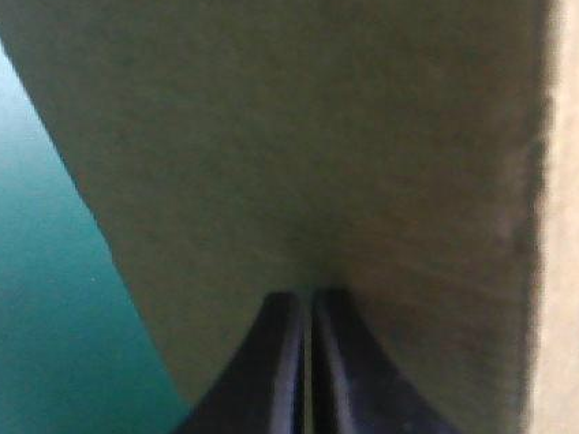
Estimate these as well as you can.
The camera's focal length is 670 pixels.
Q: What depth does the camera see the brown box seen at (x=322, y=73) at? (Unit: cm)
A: The camera is 8.9 centimetres from the brown box seen at (x=322, y=73).
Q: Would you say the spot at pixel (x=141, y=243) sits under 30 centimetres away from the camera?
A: Yes
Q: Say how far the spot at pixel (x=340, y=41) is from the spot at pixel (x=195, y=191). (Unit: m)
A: About 0.056 metres.
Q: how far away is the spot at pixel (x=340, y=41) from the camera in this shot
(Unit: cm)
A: About 8.4 centimetres from the camera.
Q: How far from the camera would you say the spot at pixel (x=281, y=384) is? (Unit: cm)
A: 8.7 centimetres, roughly.
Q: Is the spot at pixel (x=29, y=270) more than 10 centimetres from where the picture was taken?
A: Yes
